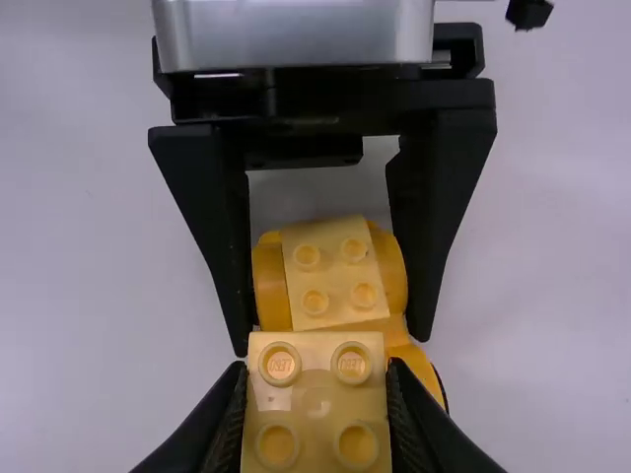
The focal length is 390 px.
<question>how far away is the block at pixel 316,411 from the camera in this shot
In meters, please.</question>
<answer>0.083</answer>
